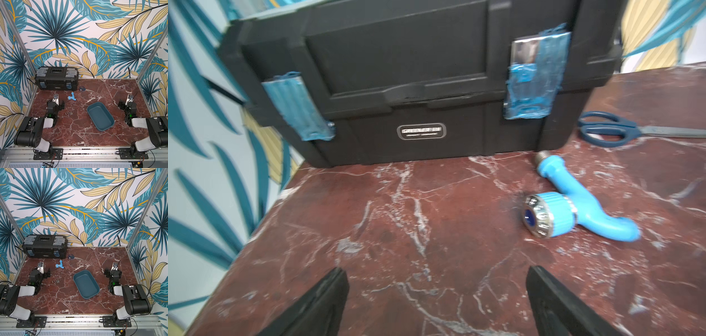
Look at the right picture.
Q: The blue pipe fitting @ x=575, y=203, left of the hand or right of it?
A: right
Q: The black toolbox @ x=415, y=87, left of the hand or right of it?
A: left
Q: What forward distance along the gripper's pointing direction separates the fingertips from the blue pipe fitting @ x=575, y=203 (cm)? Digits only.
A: 8.0
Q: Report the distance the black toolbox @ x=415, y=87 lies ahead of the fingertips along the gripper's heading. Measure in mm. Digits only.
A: 146
